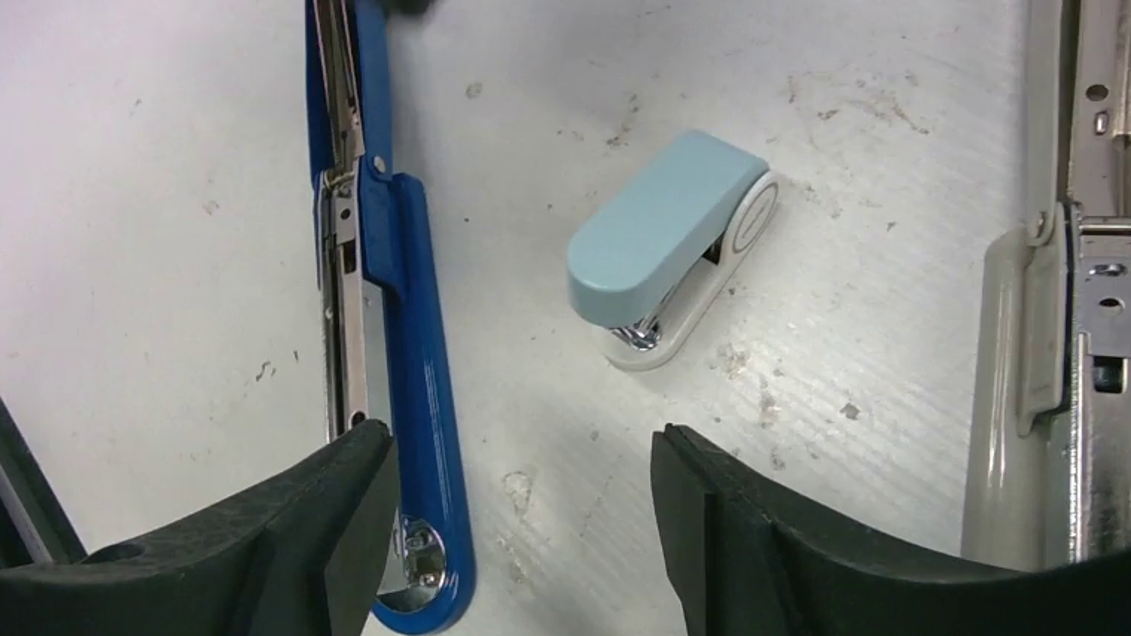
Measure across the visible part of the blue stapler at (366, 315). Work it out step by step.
Real size ≈ 3.8 cm
Edge pixels: (322, 322), (439, 306)
Apparent size = sqrt((439 - 322)^2 + (322 - 306)^2) = 118 px
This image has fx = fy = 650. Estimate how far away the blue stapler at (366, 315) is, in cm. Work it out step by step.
Depth = focal length * real size / apparent size = 650 * 3.8 / 118 = 20.9 cm
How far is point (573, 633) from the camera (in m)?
0.182
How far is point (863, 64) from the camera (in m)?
0.185
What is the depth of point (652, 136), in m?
0.205
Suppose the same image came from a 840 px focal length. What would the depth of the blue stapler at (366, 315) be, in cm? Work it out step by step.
Depth = focal length * real size / apparent size = 840 * 3.8 / 118 = 27.1 cm
